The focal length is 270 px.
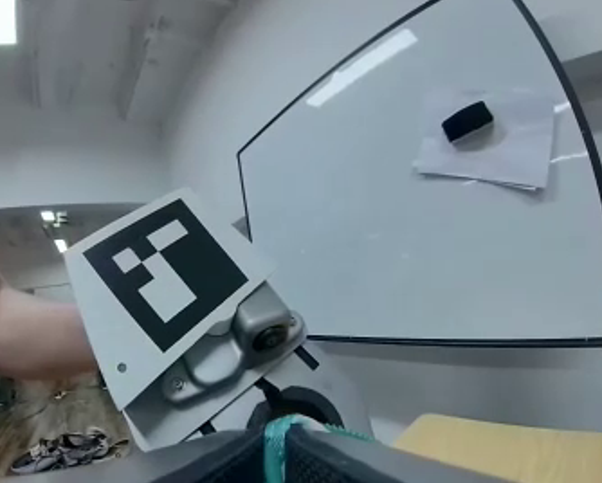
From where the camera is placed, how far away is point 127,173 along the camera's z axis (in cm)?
237.1

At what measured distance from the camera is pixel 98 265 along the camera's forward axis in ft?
0.282

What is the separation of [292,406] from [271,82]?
5.012 feet

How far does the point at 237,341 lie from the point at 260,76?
1.622m

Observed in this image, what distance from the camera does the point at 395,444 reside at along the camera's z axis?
15.10 inches

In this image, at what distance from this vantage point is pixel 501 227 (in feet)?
1.731

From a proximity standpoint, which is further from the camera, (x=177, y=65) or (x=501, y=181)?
(x=177, y=65)

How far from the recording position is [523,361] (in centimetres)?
66.9

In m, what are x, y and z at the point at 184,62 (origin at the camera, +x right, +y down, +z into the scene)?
(-0.964, -1.599, 2.108)

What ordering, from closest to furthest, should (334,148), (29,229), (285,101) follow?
(334,148) < (285,101) < (29,229)

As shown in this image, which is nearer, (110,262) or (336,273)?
(110,262)

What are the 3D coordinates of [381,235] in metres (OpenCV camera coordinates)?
(0.222, -0.021, 0.750)

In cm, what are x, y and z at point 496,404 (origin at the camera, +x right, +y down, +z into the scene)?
(67.4, 51.2, 70.4)

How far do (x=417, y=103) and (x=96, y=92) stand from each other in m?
2.937

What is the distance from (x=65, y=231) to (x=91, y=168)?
1.779 metres

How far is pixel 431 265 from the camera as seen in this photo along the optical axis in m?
0.645

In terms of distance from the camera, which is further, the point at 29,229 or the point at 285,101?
the point at 29,229

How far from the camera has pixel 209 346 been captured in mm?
108

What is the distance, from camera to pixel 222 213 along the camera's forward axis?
5.688 ft

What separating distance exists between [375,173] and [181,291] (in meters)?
0.738

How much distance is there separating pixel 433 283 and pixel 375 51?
0.674m

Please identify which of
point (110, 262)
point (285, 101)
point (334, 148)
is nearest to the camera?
point (110, 262)

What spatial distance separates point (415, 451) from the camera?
0.351 meters
